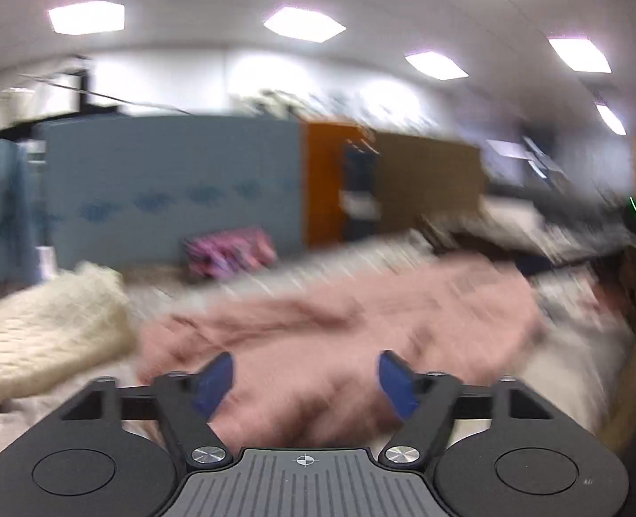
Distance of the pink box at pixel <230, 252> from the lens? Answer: Roughly 543 mm.
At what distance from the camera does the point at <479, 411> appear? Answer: 83 mm, roughly.
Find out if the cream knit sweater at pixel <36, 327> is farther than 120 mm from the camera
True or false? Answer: true
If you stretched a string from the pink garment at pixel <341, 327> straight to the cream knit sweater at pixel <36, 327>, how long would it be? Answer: They're about 330 mm apart.
